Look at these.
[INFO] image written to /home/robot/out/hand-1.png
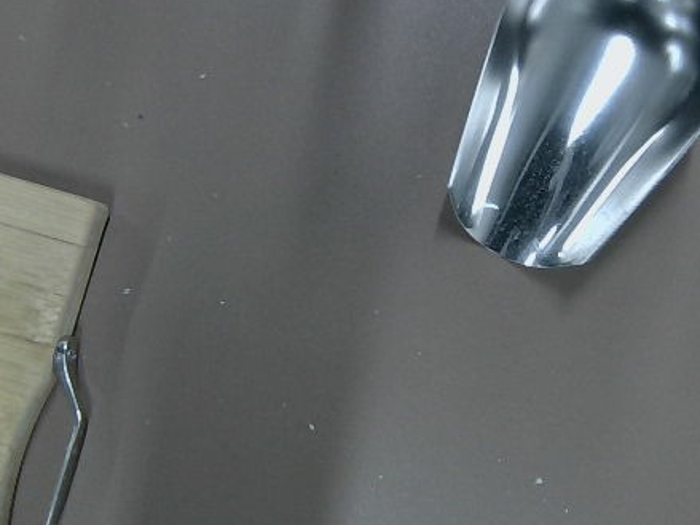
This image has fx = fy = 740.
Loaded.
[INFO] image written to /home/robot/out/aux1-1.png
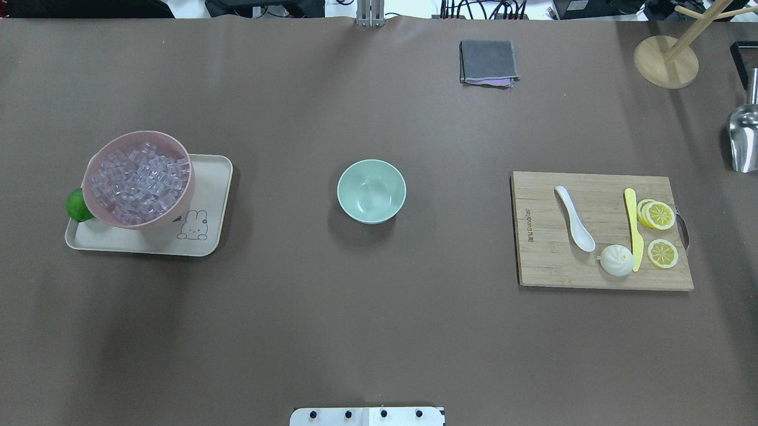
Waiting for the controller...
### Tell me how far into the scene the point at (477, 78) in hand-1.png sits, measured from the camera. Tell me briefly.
Looks like 33.4 cm.

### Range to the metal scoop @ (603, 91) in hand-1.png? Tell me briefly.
Close to 29.8 cm.

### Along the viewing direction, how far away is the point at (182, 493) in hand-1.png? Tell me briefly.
Its depth is about 33.5 cm.

